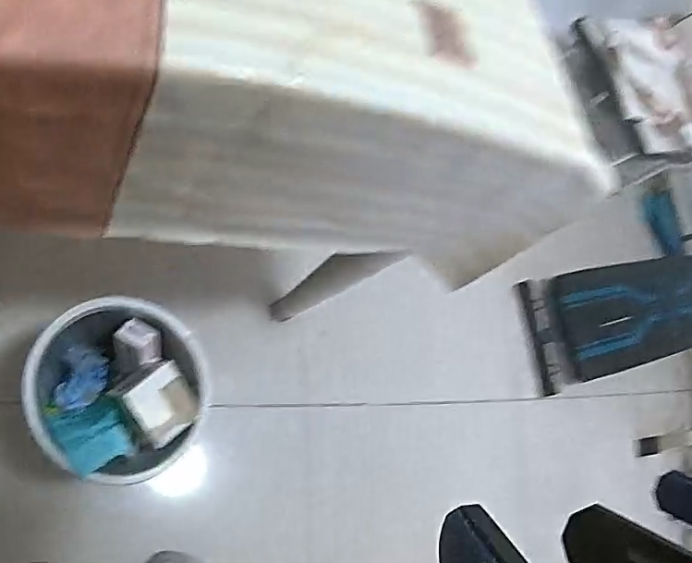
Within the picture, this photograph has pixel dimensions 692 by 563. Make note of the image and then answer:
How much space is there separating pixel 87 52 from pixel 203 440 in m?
0.778

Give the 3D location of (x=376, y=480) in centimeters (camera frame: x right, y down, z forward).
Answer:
(7.2, 39.1, 109.5)

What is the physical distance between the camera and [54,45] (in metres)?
0.299

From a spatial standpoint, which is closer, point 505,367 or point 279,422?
point 279,422

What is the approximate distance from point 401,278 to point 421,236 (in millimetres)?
642

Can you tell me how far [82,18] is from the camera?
1.032 ft

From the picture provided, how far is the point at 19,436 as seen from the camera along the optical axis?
0.796 m

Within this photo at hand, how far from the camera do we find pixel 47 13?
30.4cm

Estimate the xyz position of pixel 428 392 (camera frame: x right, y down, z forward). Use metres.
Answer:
(0.184, 0.235, 1.222)

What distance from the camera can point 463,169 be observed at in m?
0.503

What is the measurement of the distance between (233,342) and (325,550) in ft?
1.430

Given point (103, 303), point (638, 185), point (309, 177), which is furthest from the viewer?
point (638, 185)

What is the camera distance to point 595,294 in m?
1.473

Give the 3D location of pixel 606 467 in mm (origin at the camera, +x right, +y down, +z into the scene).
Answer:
(788, 499, 1478)

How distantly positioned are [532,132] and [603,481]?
132.1 cm

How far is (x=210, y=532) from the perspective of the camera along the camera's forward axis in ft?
2.965

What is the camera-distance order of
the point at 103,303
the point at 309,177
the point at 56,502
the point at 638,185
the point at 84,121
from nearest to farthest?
1. the point at 84,121
2. the point at 309,177
3. the point at 103,303
4. the point at 56,502
5. the point at 638,185

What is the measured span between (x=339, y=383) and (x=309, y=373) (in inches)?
2.65

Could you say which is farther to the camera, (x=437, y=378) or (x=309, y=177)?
(x=437, y=378)

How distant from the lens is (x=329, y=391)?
3.614 ft

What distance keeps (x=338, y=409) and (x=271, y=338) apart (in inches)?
7.59

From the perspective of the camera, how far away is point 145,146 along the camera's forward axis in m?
0.405

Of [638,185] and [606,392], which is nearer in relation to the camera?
[606,392]
